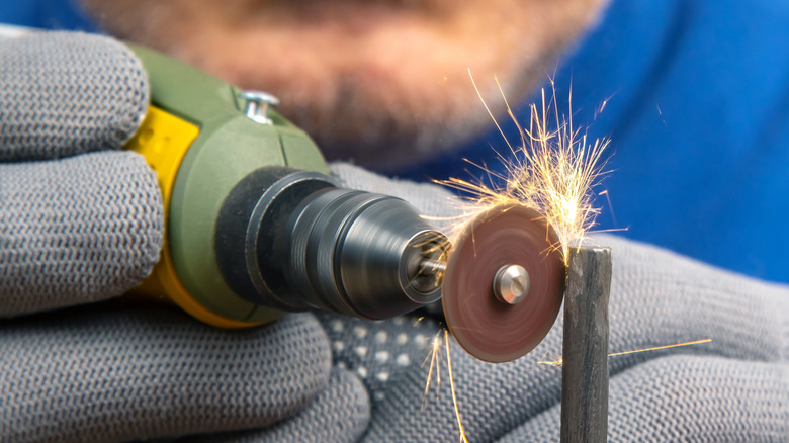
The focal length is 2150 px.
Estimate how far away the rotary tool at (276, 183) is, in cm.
34.7
